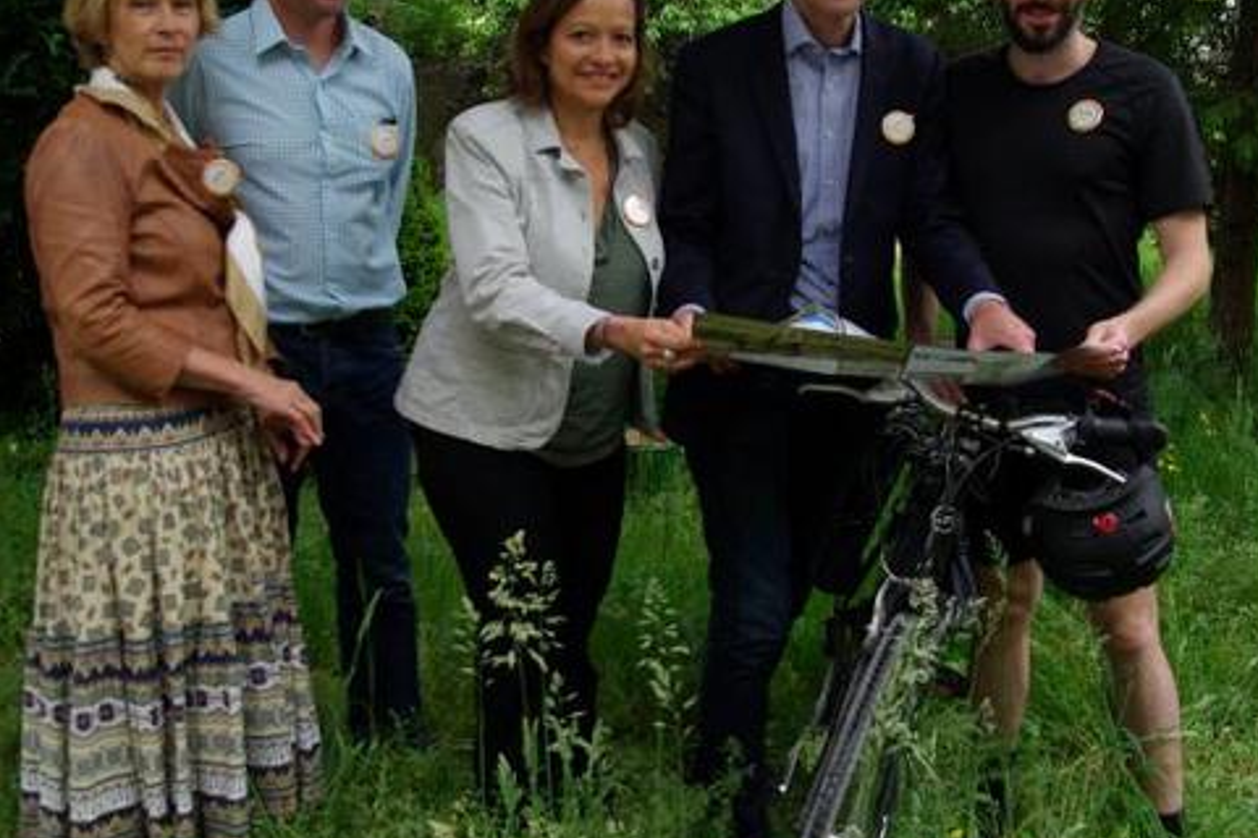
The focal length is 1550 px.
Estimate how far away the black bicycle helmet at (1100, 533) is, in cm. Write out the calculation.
Endpoints: (1026, 532), (1176, 532)
Actual span ≈ 28.6 cm
Apparent span = 1176 - 1026 = 150 px
Depth = focal length × actual span / apparent span = 1550 × 28.6 / 150 = 295.5 cm
